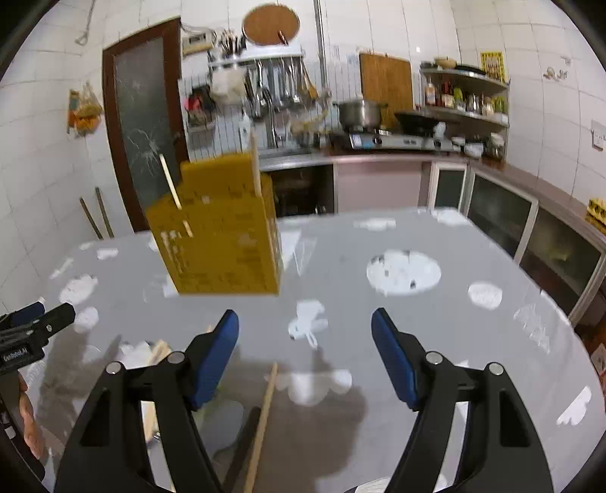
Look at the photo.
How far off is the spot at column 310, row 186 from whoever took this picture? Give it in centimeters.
113.5 cm.
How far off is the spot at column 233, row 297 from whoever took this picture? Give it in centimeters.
29.0 cm.
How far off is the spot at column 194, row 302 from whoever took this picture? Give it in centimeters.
28.3 cm.
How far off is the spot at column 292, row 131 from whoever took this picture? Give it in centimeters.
134.3 cm.
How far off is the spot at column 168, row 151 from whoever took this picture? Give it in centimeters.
129.6 cm.
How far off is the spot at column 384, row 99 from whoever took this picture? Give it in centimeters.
134.0 cm.
